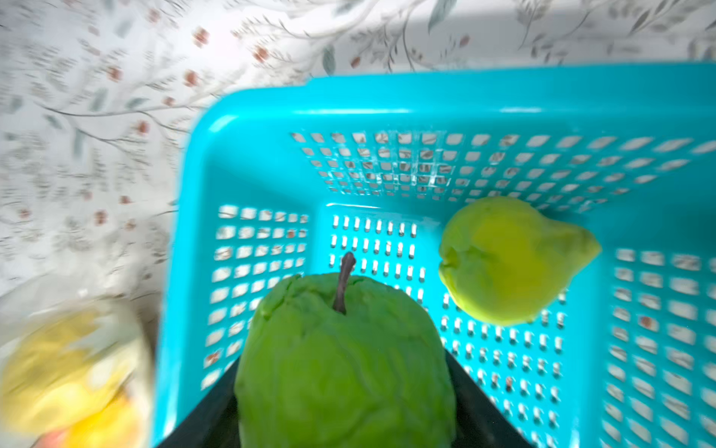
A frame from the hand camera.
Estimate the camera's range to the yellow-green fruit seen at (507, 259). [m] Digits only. 0.127
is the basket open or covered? open at the top
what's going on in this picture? a dark gripper holds a green fruit with a brown stem over a turquoise plastic basket with a yellow-green fruit in it, all on a cloth with a leafy print.
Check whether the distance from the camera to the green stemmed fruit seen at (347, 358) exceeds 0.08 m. No
